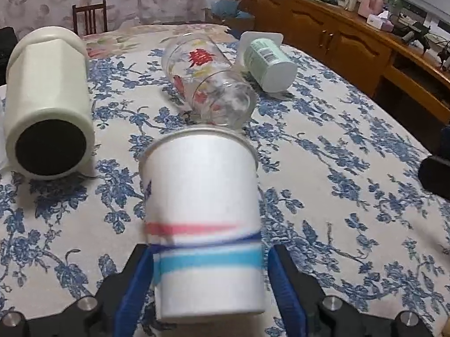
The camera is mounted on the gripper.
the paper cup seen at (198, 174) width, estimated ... 2.0 inches
